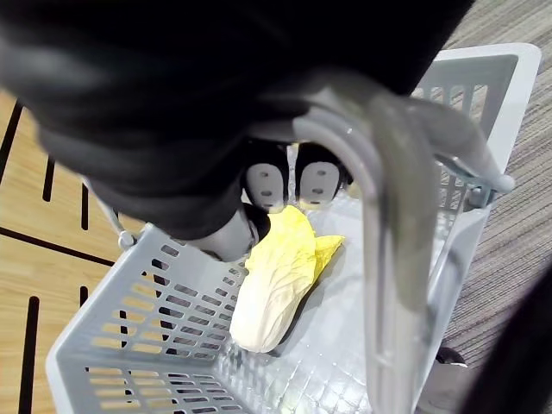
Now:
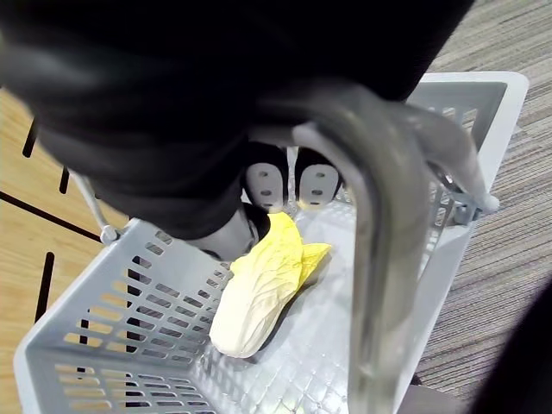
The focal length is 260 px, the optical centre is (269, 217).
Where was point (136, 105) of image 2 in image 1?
on the gripper
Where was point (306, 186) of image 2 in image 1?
on the gripper
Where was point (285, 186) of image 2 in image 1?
on the gripper
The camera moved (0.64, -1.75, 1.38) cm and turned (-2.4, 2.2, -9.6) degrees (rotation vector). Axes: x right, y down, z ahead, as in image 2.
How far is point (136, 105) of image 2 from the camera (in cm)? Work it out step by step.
Same point in image 1: it moves with the camera, so can't triangulate
Depth by eye ~ 4.8 cm
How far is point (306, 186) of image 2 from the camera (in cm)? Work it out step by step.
Same point in image 1: it moves with the camera, so can't triangulate
Depth by eye ~ 9.7 cm
